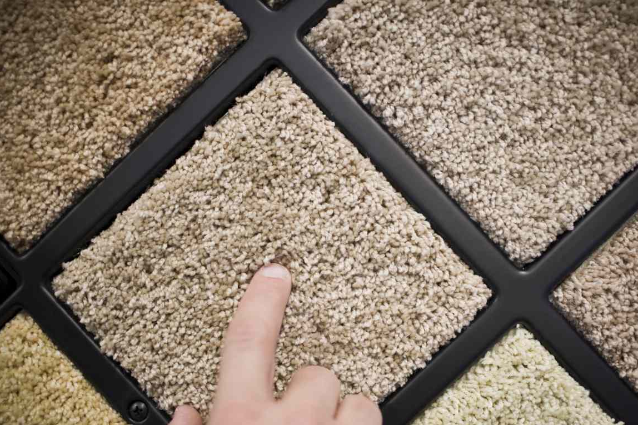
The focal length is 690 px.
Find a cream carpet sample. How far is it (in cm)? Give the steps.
Location: (257, 223)
Opposite edges: (66, 263), (460, 260)
Size in the image = √((460 − 66)² + (263 − 260)²) = 394 px
Real size ≈ 16.5 cm
Distance = focal length × real size ÷ size in the image = 690 × 16.5 ÷ 394 = 28.9 cm
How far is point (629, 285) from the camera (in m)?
0.288
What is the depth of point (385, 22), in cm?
28.6
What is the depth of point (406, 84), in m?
0.286
